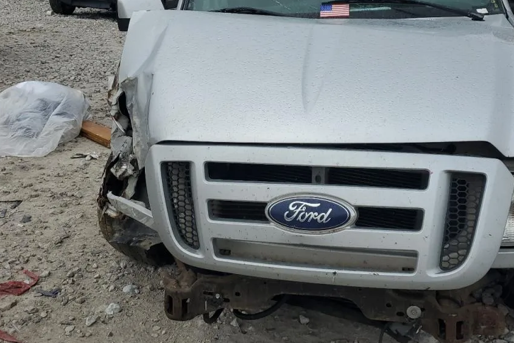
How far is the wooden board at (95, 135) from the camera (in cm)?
492.6
